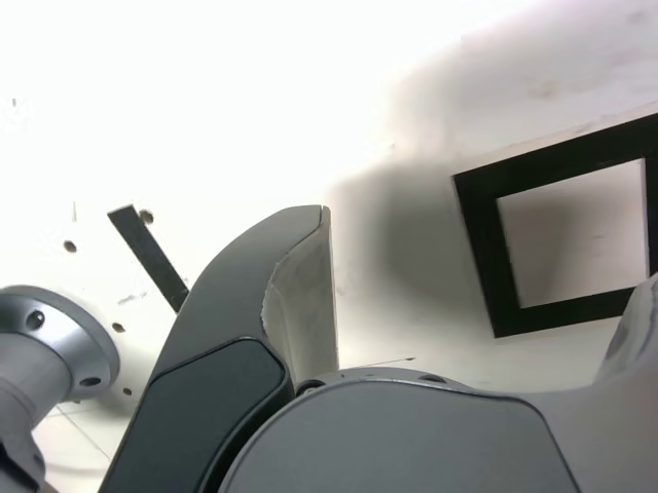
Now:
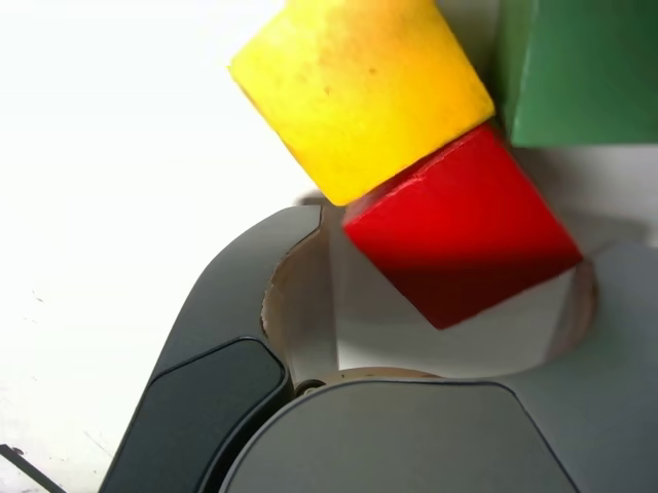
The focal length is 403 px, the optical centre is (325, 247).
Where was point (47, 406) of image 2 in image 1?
[236, 108]
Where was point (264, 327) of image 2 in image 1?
on the gripper
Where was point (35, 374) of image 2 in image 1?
[246, 37]
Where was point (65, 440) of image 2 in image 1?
[233, 180]
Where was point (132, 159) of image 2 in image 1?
out of view
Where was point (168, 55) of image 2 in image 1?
out of view
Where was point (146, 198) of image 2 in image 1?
out of view
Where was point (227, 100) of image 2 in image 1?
out of view
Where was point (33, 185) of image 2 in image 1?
out of view
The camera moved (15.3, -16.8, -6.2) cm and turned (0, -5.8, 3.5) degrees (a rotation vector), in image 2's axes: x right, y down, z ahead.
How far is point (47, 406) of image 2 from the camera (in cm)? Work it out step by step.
Same point in image 1: (236, 108)
Lens distortion: small
Without the rotation = (236, 108) rotated by (0, 5.8, -3.5) degrees = (270, 115)
Shift in y = 115 - 406 = -291 px
Pixels from centre = 115 - 247 = -132 px
Depth = (focal length * move down - pixels from centre * move ahead) / shift = (403 * (-16.8) - (-132) * (-6.2)) / (-291) = (-6770.4 - 818.4) / (-291) = -7588.8 / (-291) = 26.1 cm
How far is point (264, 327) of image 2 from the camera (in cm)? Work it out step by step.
Same point in image 1: it moves with the camera, so can't triangulate
Depth by eye ≈ 7.8 cm
